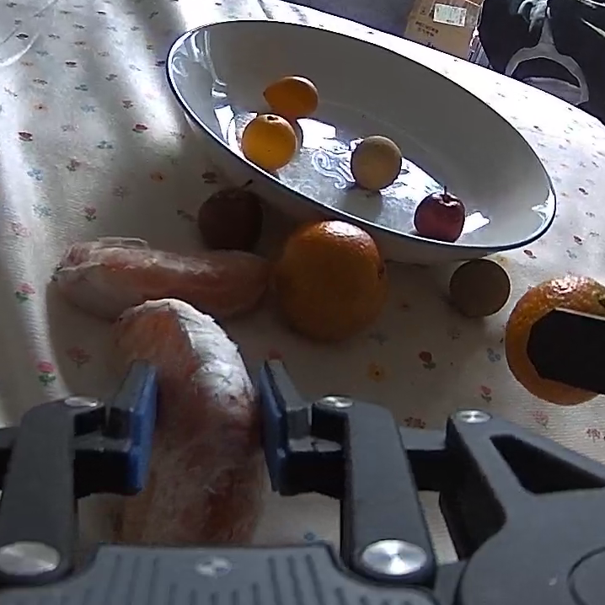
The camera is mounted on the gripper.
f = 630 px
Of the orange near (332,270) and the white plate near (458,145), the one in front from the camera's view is the orange.
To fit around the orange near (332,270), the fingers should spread 3.9 cm.
